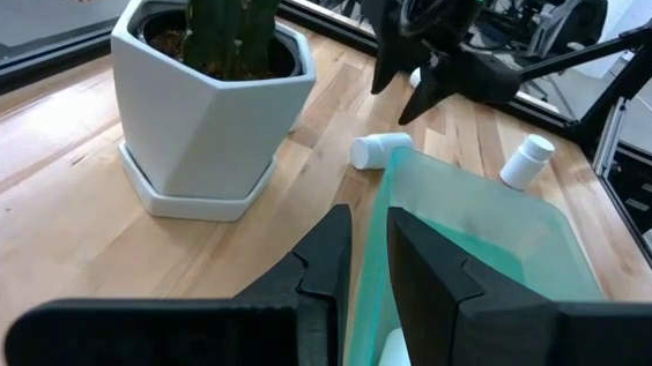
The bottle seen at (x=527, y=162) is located 443 mm from the end effector's fingertips.
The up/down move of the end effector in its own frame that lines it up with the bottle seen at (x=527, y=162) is 111 mm down.
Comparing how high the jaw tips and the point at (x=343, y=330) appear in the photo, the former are higher.
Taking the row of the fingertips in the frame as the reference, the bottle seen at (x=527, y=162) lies above it.
